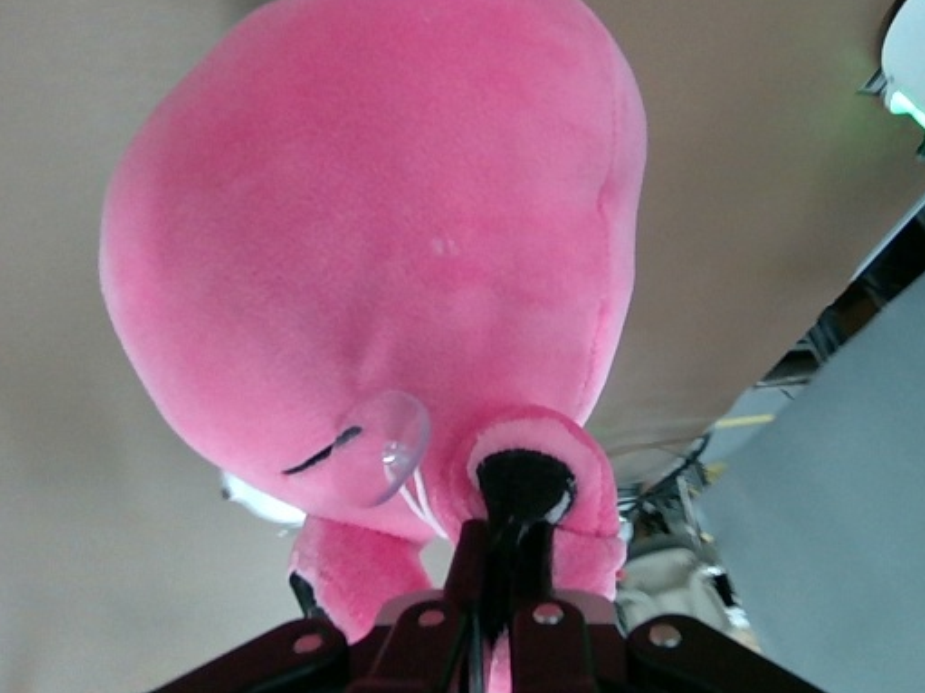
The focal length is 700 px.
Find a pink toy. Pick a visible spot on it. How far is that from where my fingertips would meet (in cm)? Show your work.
Where the fingertips would meet: pixel (506, 556), depth: about 16.4 cm
Pink toy: pixel (377, 252), depth: about 19.2 cm
Forward = object depth - fingertip depth = 19.2 - 16.4 = 2.8 cm
Right of the fingertips: about -3.7 cm
Down from the fingertips: about -7.3 cm
Straight-line distance = sqrt(forward^2 + right^2 + down^2) = sqrt(2.8^2 + (-3.7)^2 + (-7.3)^2) = 8.6 cm
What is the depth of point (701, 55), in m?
0.55
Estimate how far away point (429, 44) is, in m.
0.20
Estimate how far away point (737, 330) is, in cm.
93.3
